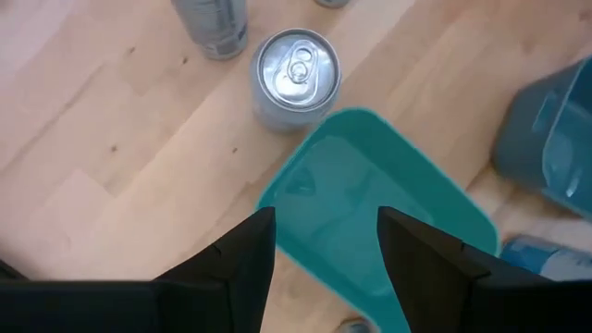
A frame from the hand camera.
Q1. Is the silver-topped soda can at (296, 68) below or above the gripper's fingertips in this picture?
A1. above

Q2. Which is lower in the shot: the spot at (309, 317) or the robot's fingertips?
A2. the spot at (309, 317)

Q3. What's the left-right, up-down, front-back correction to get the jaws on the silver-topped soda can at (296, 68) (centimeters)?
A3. left 1.2 cm, then up 5.0 cm, then forward 11.0 cm

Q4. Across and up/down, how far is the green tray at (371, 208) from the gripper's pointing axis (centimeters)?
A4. right 7.0 cm, then down 9.9 cm

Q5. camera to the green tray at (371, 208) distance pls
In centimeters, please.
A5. about 33.2 cm

